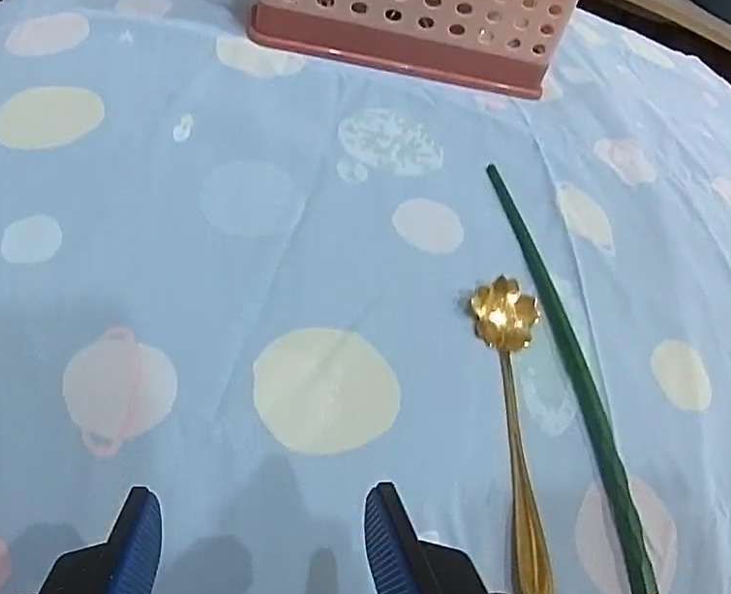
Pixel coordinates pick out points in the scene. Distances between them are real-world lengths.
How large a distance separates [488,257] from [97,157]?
0.548 ft

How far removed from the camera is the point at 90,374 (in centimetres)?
16.6

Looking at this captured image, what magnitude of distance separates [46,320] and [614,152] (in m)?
0.32

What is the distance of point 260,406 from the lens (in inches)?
6.90

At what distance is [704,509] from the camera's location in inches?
7.59

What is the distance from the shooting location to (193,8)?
1.063ft

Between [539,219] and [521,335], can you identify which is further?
[539,219]

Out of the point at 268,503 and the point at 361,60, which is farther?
the point at 361,60

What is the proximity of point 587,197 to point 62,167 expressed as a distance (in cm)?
25.0

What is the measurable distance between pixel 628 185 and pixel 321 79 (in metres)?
0.18

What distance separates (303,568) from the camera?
0.485ft

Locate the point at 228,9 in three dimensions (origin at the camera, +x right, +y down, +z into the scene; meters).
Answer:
(-0.078, -0.180, 0.333)

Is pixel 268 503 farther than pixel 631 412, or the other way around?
pixel 631 412

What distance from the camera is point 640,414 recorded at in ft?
0.70

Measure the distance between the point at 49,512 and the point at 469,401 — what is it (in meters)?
0.14

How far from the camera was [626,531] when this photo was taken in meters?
0.18

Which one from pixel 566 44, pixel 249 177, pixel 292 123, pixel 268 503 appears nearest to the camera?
pixel 268 503

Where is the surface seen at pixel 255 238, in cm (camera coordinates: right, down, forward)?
(-4.0, -2.2, 21.8)

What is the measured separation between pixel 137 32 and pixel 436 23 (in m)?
0.17

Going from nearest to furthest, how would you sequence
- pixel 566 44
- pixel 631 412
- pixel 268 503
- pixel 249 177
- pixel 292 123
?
pixel 268 503
pixel 631 412
pixel 249 177
pixel 292 123
pixel 566 44

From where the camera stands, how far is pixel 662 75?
1.589 feet

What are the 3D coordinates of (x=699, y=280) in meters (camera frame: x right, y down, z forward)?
(0.176, -0.012, 0.277)

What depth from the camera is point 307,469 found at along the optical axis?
0.17 m
